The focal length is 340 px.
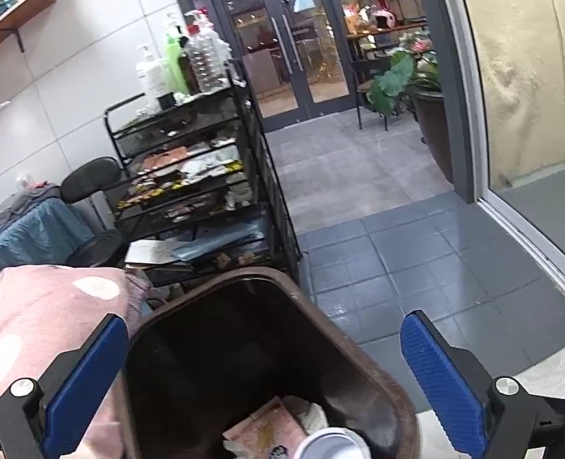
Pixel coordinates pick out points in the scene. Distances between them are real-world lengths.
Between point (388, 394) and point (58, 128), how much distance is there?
1.541 metres

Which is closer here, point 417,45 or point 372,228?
point 372,228

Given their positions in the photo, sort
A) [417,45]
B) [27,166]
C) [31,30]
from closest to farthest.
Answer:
[31,30]
[27,166]
[417,45]

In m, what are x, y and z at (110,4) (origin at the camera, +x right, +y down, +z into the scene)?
(-0.649, -0.867, 0.972)

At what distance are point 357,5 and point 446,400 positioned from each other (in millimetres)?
4508

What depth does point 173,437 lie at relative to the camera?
31.6 centimetres

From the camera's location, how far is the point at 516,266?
1.032m

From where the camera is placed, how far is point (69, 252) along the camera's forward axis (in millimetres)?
1144

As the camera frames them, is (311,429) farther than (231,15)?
No

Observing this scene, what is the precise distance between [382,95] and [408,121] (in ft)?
4.655

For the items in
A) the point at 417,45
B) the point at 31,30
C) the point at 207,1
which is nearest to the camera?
the point at 31,30

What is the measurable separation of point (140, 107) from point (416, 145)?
2.141m

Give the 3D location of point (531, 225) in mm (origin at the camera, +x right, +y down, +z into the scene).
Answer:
(974, -8, 1068)

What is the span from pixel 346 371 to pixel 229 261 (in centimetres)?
53.9

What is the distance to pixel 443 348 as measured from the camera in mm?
85

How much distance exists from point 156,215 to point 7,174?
124.9 centimetres

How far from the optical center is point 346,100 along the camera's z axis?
4.088 meters

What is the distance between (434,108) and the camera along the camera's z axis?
161.5 cm

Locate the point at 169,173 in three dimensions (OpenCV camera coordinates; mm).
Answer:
(-239, -118, 689)

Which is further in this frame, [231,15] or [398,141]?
[231,15]

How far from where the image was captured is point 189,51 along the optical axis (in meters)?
0.733

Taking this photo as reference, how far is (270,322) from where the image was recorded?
1.311ft

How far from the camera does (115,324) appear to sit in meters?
0.097
